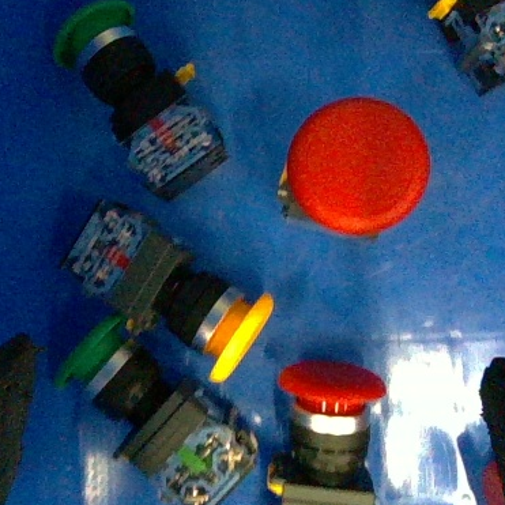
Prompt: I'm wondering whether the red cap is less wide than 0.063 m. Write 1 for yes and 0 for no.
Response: 1

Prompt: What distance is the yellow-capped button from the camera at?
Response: 0.185 m.

